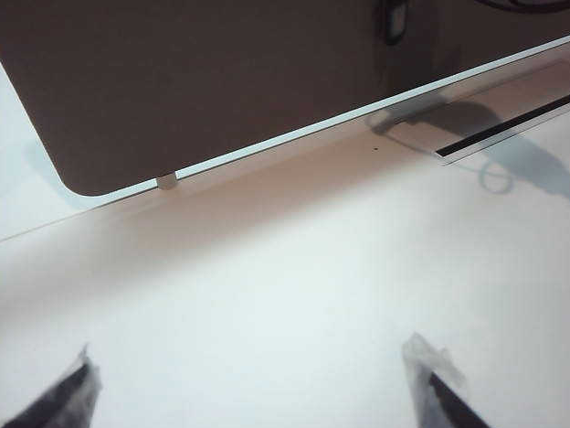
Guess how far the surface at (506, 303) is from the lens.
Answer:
~36.9 centimetres
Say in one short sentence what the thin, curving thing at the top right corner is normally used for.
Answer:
It looks like a cable, which is normally used to carry power or data.
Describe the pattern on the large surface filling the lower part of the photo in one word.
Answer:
Plain
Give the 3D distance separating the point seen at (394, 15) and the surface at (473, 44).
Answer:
~18.9 centimetres
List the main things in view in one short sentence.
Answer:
There is a white surface, a large dark panel with a rounded corner, a black strip, a dark cable and two blurry gripper tips.
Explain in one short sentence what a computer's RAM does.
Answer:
RAM temporarily holds the data and programs that the computer is currently using.
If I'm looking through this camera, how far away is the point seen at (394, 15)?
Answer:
~51.1 centimetres
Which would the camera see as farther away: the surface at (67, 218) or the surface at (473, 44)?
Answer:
The surface at (473, 44)
